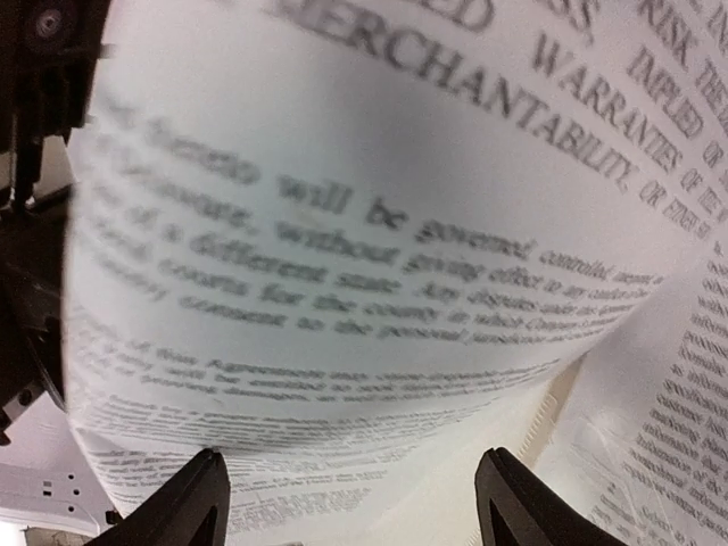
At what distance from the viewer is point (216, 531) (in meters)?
0.09

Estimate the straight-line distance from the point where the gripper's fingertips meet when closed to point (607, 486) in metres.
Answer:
0.07

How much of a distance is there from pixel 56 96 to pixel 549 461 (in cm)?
17.9

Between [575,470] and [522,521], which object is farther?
[575,470]

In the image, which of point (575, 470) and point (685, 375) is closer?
point (685, 375)

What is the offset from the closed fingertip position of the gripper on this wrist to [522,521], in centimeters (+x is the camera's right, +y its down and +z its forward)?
(3.7, 0.1, -2.6)

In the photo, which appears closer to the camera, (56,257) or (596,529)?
(596,529)

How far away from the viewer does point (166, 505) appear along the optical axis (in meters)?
0.07

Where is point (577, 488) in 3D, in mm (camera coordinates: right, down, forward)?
(67, 65, 93)

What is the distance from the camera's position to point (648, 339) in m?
0.08

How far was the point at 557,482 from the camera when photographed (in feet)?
0.33

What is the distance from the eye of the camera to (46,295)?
73mm

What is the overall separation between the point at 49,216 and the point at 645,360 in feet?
0.55

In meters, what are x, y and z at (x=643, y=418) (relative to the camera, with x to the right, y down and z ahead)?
(0.076, 0.038, 0.079)

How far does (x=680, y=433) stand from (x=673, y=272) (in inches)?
1.62

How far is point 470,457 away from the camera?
0.13 metres

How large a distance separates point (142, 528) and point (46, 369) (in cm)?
6.4

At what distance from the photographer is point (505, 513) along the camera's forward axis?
3.04 inches

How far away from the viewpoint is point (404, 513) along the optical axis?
0.17m

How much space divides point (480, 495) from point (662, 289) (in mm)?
75

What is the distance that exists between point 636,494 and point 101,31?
0.19 metres

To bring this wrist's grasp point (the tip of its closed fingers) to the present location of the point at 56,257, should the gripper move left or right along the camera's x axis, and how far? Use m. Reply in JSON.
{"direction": "left", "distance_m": 0.076}

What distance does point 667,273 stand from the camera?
0.08m

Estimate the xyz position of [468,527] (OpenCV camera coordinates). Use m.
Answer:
(0.045, 0.101, 0.129)
